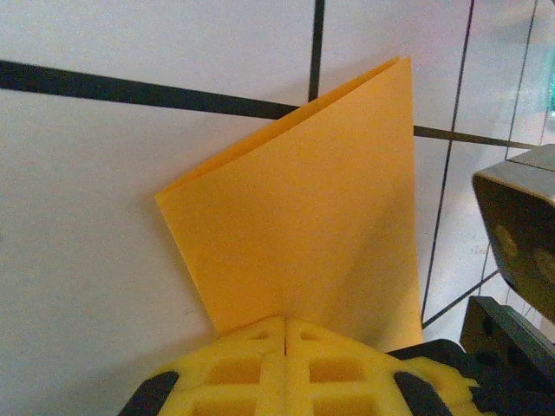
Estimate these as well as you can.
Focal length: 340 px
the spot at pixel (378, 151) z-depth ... 4.5 in
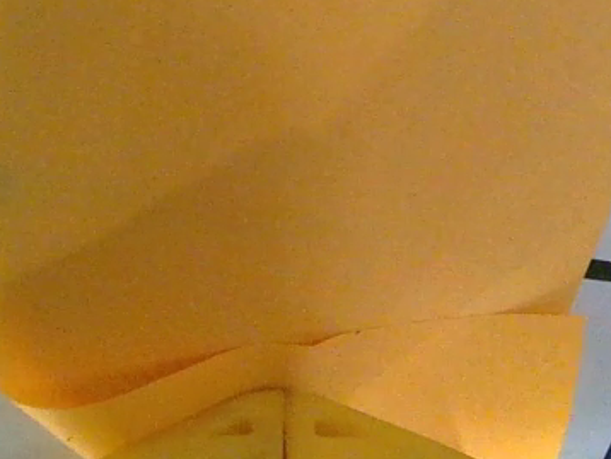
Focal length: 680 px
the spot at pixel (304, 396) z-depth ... 3.5 in
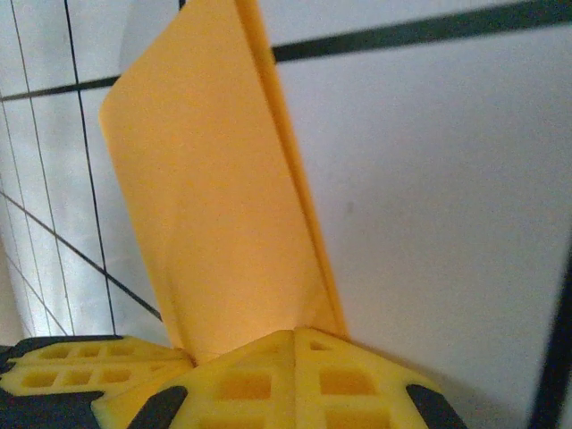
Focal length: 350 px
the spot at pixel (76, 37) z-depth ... 6.4 in
